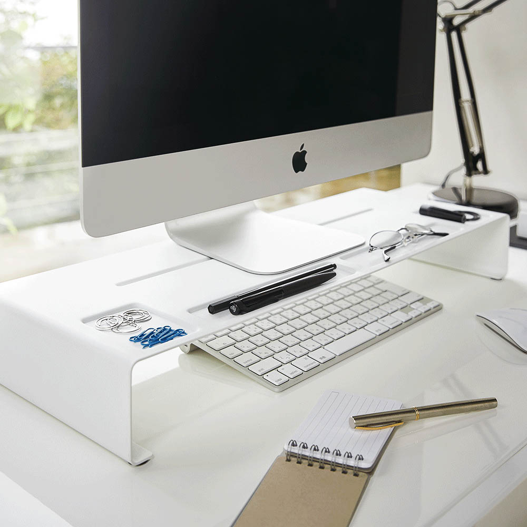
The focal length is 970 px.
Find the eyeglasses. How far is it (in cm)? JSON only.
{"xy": [399, 238], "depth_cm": 118.2}
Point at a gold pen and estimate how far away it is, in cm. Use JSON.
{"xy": [419, 413], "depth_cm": 94.4}
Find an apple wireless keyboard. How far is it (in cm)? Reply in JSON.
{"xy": [317, 330], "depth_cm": 110.5}
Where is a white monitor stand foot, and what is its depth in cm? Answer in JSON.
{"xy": [258, 239], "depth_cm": 115.0}
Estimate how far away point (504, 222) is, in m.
1.304
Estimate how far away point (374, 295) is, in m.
1.211
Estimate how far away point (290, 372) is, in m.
1.024
